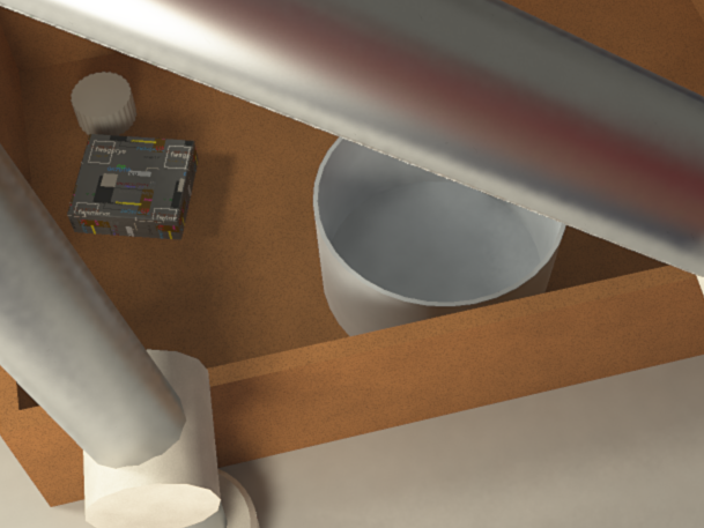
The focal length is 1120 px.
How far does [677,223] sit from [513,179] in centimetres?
5.5

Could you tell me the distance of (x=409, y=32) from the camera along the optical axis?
0.282 meters

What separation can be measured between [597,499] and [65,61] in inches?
21.96

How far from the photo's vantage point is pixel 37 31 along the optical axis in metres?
0.907

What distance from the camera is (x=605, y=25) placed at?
0.956 metres

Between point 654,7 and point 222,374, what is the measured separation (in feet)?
1.780

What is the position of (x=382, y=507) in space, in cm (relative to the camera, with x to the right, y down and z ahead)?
(2.0, 16.0, 73.4)

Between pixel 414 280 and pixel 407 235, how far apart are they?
40 mm

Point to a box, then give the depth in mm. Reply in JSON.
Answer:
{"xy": [134, 186], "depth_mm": 840}

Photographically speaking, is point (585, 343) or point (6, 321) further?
point (585, 343)

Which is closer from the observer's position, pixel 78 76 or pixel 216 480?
pixel 216 480

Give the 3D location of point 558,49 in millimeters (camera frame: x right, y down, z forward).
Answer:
(57, -59, 306)

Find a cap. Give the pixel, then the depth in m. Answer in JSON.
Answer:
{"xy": [104, 104], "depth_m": 0.883}

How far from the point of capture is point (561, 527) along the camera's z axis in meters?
0.725

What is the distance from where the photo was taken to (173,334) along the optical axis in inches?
31.58

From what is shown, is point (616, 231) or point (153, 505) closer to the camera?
point (616, 231)

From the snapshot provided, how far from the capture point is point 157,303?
0.816m

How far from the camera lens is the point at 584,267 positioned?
32.56 inches

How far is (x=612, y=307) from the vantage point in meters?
0.692
